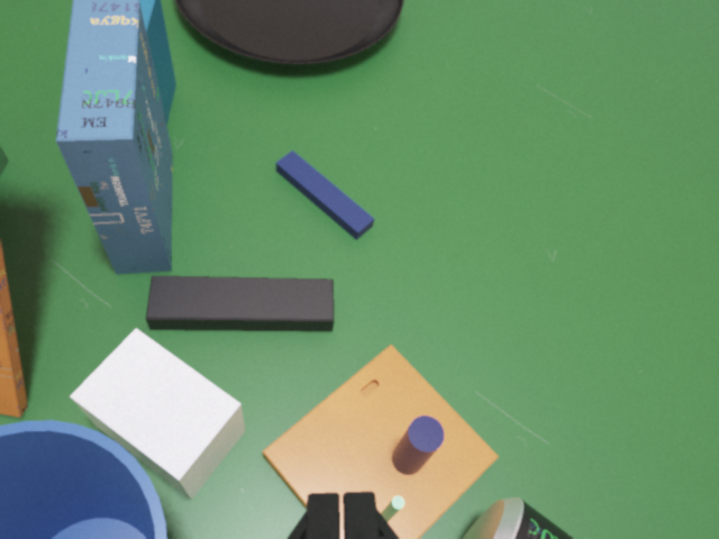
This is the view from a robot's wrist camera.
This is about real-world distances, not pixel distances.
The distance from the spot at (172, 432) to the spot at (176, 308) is 69 mm.
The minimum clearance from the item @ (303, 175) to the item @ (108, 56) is 54 mm.
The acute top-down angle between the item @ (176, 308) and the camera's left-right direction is 2 degrees.
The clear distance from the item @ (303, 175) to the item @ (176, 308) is 33 mm.
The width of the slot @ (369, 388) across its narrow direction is 4 mm.
